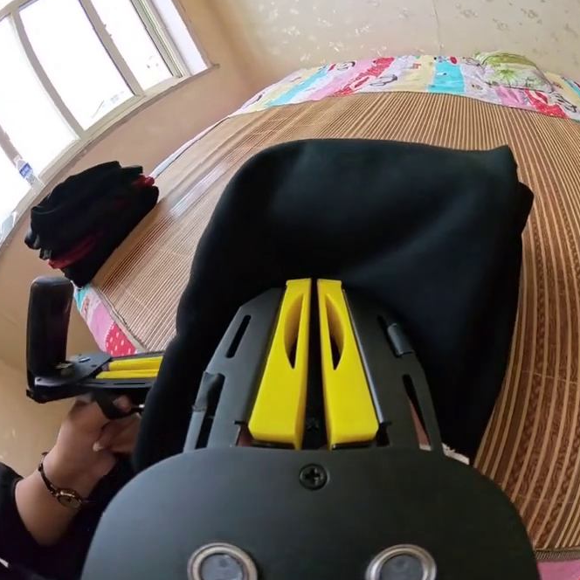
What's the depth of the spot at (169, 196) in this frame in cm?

About 58.2 cm

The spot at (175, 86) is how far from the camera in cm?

About 109.5 cm

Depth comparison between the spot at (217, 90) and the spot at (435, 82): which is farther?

The spot at (217, 90)

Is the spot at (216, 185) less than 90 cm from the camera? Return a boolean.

True

